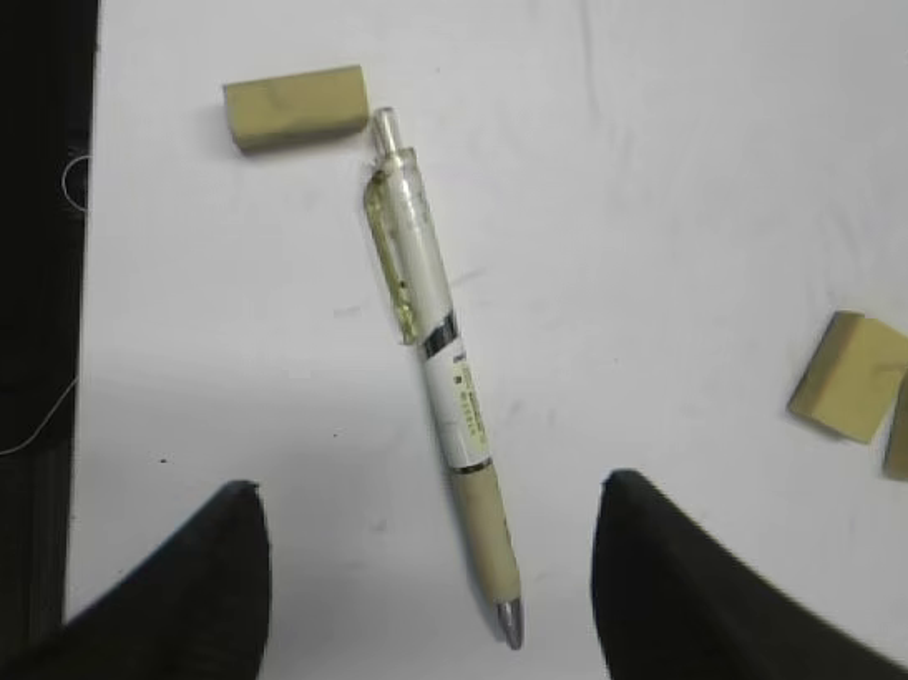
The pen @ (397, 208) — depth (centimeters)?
approximately 20.5 cm
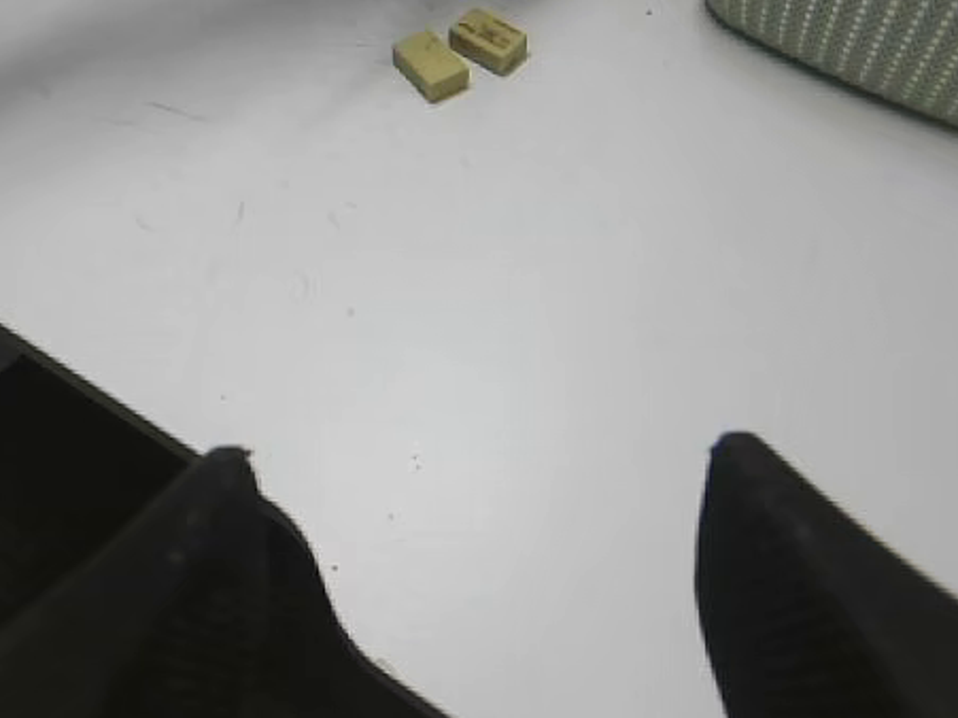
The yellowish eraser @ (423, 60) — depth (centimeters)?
approximately 47.4 cm
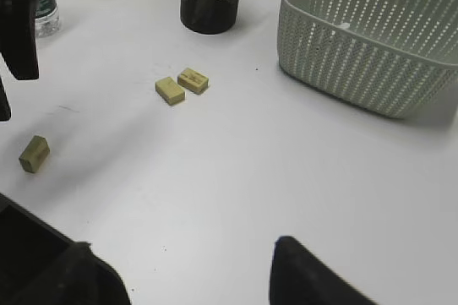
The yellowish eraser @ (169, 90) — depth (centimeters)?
approximately 47.3 cm
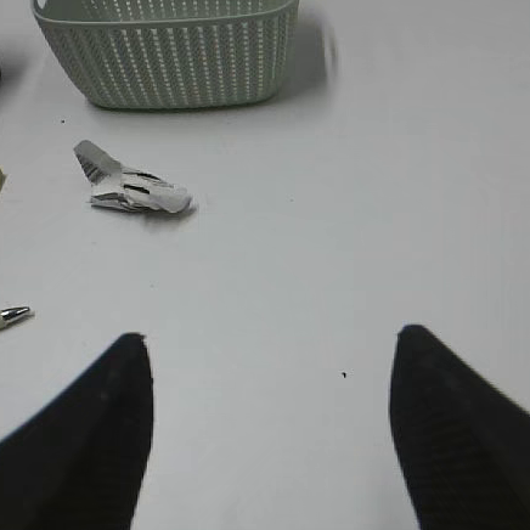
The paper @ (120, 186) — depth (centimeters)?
approximately 44.1 cm
